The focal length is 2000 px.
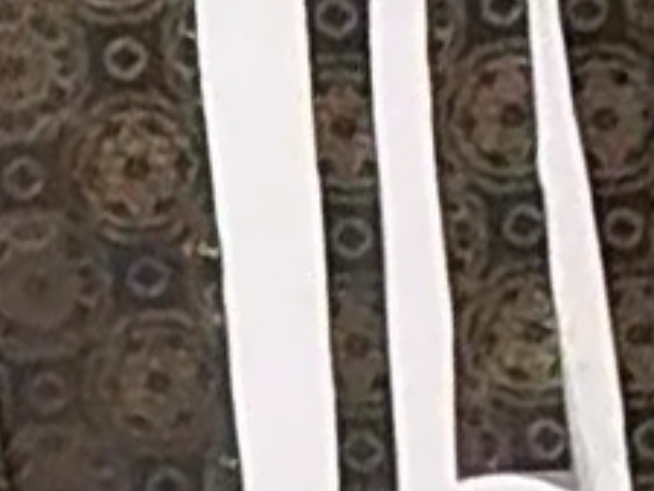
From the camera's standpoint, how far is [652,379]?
0.90 m

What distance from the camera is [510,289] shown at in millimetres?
895

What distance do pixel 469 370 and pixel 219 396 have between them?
0.11 m

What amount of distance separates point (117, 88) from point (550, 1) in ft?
0.62

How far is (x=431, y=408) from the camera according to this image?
899 mm

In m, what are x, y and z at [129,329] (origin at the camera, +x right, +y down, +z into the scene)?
(-0.087, 0.037, 0.883)

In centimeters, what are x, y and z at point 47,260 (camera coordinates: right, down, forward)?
(-12.3, 0.6, 87.7)

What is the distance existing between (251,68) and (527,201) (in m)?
0.14

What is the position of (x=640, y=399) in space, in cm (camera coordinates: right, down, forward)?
(14.0, 6.9, 90.5)

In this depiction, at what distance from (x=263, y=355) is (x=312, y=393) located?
0.03 meters

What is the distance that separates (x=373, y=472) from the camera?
904 millimetres

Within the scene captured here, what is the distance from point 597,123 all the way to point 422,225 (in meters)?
0.09

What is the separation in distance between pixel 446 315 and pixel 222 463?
0.12 metres

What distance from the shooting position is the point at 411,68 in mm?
880

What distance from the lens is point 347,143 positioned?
0.88 m

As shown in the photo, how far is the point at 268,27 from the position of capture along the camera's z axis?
878 mm

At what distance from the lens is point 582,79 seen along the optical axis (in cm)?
88.2

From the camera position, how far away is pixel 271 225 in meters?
0.88
